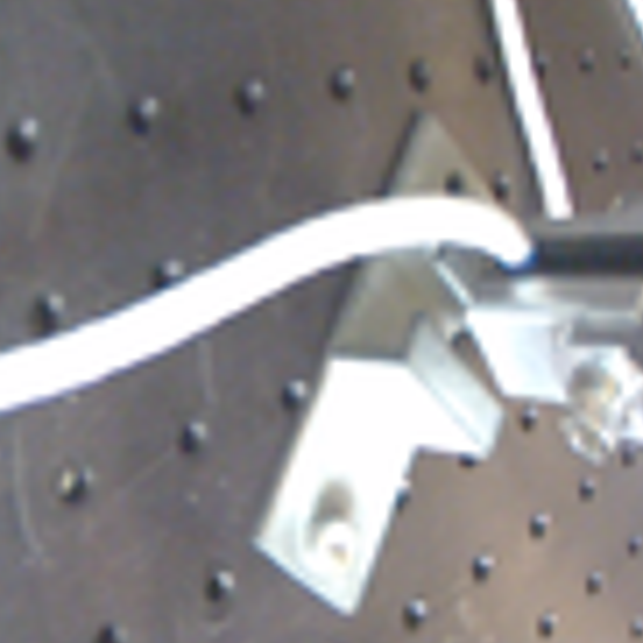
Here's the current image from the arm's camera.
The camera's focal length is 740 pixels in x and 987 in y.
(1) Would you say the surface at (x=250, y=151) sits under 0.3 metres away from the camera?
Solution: Yes
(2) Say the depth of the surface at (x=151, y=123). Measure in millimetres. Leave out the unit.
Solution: 142
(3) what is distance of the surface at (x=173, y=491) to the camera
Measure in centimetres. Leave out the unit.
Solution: 14.4
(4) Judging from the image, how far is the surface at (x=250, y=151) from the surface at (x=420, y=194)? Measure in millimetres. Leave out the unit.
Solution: 45
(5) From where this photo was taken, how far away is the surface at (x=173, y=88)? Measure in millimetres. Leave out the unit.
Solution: 144
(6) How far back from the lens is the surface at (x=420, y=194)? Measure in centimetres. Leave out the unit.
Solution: 17.7
